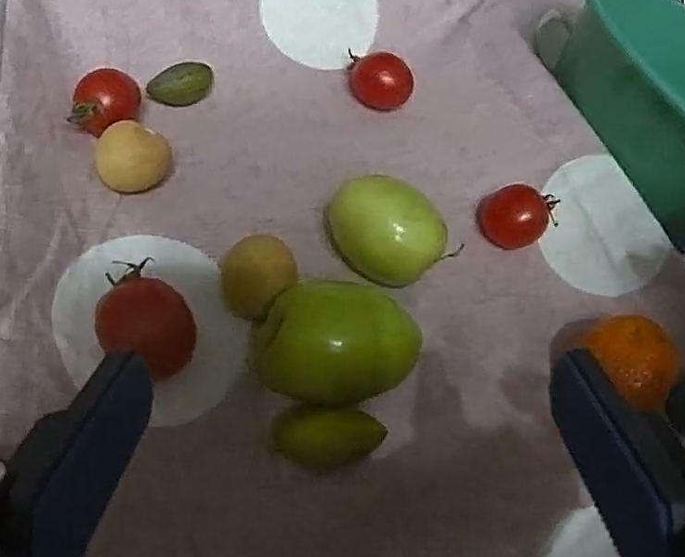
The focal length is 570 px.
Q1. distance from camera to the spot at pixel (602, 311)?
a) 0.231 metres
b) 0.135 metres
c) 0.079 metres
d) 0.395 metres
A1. a)

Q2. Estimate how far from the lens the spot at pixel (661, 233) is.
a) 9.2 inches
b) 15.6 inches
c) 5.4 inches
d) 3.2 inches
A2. a)

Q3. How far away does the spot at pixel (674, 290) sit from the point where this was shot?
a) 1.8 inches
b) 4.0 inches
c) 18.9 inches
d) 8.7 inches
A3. d)

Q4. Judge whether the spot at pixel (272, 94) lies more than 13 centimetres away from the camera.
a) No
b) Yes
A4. b)

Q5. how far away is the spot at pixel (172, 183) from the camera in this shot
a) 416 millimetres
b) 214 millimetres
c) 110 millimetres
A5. b)

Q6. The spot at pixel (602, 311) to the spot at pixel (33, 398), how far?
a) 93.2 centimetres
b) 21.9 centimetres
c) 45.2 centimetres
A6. b)

